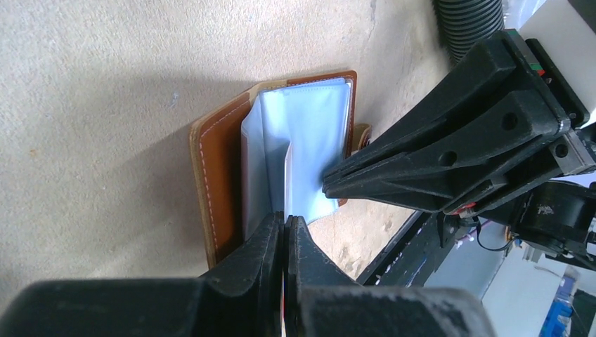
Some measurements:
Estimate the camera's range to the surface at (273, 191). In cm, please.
~17.9 centimetres

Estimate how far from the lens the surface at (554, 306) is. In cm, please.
~223.8 centimetres

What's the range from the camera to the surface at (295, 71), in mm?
~177 millimetres

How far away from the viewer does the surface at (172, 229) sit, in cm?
~15.2 centimetres

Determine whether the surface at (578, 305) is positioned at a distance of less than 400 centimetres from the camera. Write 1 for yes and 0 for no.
1

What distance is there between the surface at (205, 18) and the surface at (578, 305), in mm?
~3132 millimetres

